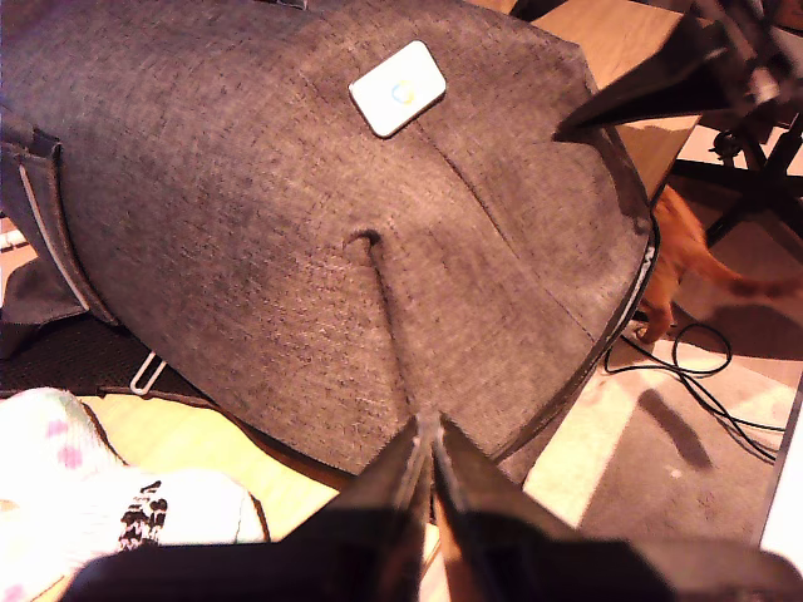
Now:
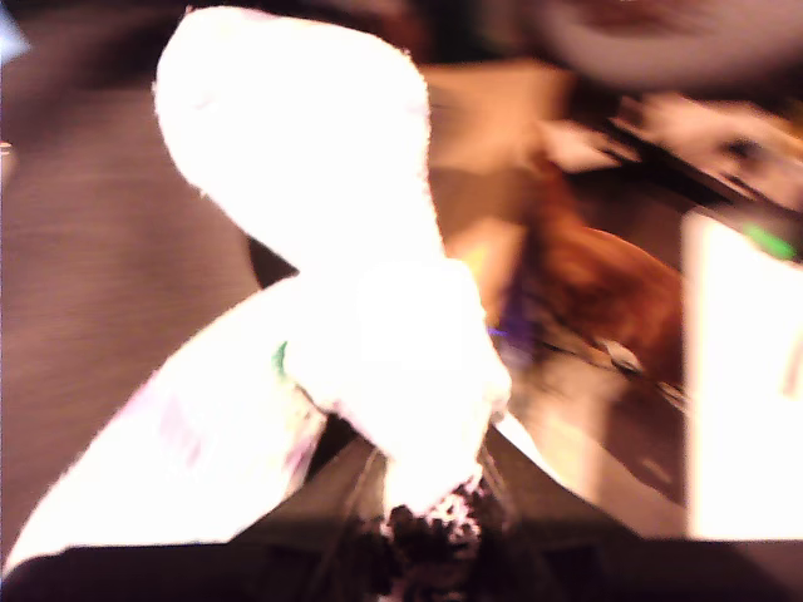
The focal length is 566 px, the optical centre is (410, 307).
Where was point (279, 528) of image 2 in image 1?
on the gripper
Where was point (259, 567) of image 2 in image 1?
on the gripper
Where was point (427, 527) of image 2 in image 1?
moved
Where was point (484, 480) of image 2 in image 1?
moved
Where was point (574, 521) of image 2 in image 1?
on the gripper
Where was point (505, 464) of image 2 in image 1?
on the gripper
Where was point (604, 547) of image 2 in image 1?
on the gripper
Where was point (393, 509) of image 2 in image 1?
moved
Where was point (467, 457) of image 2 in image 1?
moved
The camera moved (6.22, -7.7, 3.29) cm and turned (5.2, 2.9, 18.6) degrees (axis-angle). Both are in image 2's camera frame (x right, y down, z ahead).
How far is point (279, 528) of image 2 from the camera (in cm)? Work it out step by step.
Match in image 1: it moves with the camera, so can't triangulate
Depth by eye ≈ 8.3 cm
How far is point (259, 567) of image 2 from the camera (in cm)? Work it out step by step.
Match in image 1: it moves with the camera, so can't triangulate
Depth by eye ≈ 5.6 cm
